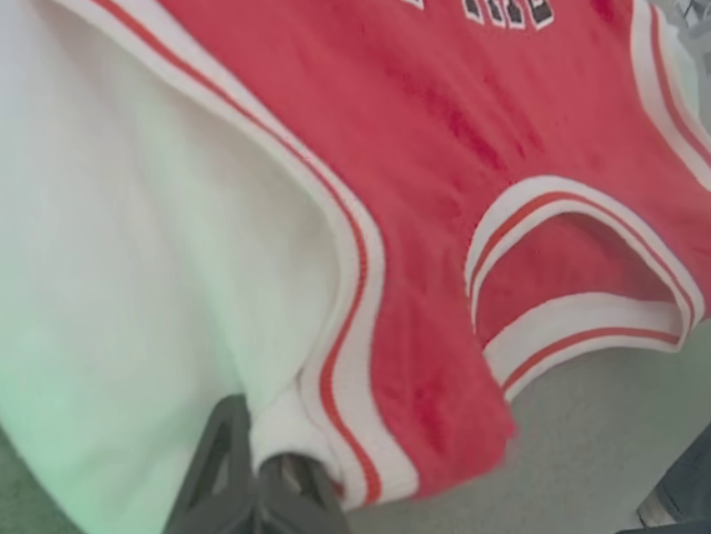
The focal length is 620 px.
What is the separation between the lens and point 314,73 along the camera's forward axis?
0.541 feet

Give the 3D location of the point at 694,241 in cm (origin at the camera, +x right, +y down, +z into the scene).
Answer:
(13.7, -0.9, 27.4)

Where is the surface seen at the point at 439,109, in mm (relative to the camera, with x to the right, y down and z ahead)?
(25, -49, 204)

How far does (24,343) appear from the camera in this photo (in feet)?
0.325

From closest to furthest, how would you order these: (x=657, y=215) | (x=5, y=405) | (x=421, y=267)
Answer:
1. (x=5, y=405)
2. (x=421, y=267)
3. (x=657, y=215)

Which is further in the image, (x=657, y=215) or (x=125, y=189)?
(x=657, y=215)

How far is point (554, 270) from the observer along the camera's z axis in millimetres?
230

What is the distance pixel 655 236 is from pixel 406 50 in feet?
0.430

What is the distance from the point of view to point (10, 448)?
0.104m

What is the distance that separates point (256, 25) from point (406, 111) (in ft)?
0.204

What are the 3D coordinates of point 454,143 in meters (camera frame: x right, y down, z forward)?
(0.030, -0.039, 0.205)

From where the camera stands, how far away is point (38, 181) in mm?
107

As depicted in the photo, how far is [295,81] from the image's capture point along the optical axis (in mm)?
157

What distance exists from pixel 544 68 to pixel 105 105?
20.5 centimetres

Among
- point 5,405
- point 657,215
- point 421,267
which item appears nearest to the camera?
point 5,405

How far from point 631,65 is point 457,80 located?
6.69 inches

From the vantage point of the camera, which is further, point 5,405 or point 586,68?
point 586,68

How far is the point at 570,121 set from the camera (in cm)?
26.6

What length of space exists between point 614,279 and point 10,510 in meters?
0.223

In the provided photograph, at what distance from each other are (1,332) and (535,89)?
219 millimetres

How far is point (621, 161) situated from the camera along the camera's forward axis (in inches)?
10.98

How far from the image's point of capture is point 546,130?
249 millimetres
